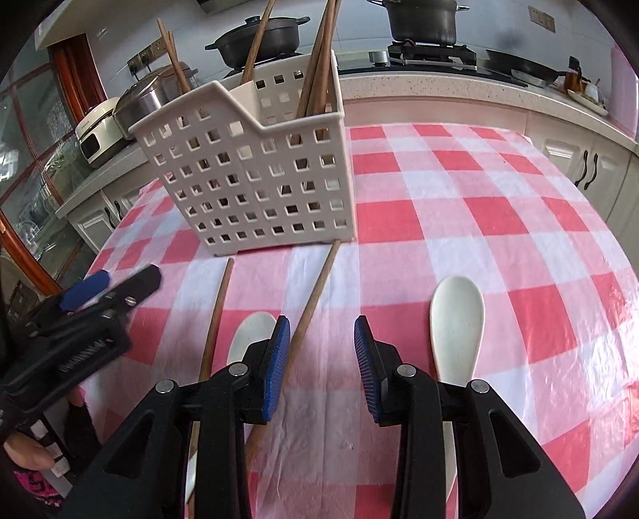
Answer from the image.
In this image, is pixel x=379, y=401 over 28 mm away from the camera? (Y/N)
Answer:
Y.
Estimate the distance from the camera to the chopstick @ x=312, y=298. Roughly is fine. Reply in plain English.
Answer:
It's 177 mm away.
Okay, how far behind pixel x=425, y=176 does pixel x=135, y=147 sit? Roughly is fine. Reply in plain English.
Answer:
About 207 mm.
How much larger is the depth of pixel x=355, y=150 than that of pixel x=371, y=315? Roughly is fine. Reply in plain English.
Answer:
That's about 165 mm.
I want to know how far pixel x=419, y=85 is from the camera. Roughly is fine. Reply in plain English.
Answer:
I'd say 308 mm.
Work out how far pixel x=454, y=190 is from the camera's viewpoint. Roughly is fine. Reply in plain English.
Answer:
Close to 228 mm.
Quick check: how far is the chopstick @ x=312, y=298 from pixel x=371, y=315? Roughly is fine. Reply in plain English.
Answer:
About 44 mm, straight-line.
